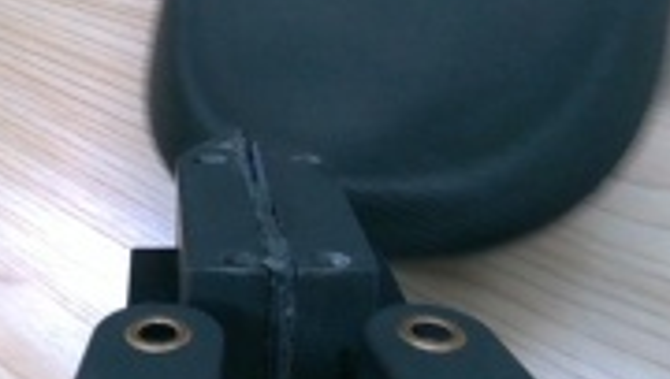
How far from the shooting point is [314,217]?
86 mm

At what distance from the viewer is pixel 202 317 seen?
73 millimetres

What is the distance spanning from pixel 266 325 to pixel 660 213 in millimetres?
113

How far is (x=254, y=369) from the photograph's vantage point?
0.079 meters

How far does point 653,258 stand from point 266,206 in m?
0.100

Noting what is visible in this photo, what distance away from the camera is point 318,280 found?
7.7 centimetres

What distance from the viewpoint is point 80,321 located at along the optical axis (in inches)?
6.43

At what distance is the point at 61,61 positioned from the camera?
201 mm

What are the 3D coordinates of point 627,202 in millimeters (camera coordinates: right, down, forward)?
(55, 2, 170)

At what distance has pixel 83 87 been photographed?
0.196 m

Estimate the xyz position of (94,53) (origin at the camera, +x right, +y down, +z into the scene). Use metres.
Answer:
(-0.062, -0.035, 0.202)

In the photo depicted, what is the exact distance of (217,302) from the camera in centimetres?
7.7

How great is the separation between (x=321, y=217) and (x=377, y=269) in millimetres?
10

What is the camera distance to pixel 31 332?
163mm

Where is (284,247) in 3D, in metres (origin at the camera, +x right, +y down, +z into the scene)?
(-0.005, 0.006, 0.081)
